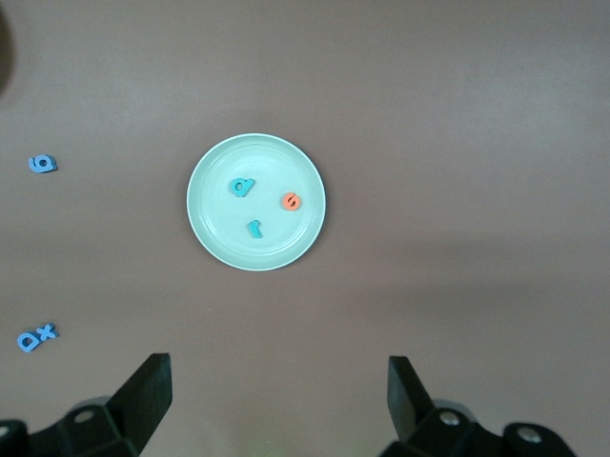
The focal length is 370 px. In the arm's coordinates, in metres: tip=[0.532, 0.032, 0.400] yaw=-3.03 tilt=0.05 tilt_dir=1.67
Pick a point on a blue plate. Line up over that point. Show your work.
Blue plate: pixel (249, 230)
Spot straight below the gripper: (297, 225)
Offset right in the image ≈ -0.073 m
Offset up in the image ≈ -0.007 m
Image right, in the arm's axes = (cos(yaw), sin(yaw)) = (cos(-3.03), sin(-3.03)) = (-0.994, -0.111)
Image up, in the arm's axes = (-sin(yaw), cos(yaw)) = (0.111, -0.994)
Move = offset right · image right + offset up · image up = -0.073 · (-0.994, -0.111) + (-0.007) · (0.111, -0.994) = (0.072, 0.015) m
Target = tip + move = (0.532, 0.032) + (0.072, 0.015) = (0.604, 0.047) m
Distance to move = √(0.072² + 0.015²) = 0.074 m
Lined up before the move (within 0.02 m)? 0.074 ≥ 0.02, so no
